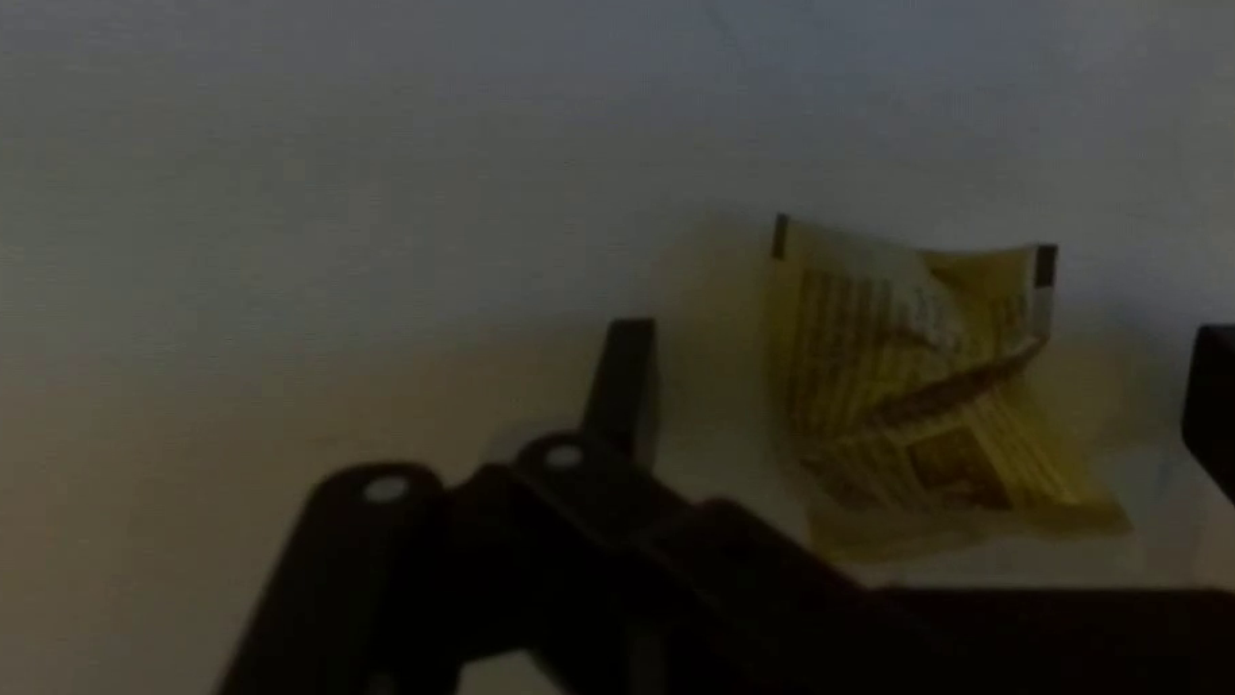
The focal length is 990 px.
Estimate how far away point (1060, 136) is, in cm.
15.5
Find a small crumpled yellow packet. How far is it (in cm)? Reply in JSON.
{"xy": [913, 387], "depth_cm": 14.8}
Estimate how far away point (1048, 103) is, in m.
0.15
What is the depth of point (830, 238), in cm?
15.5
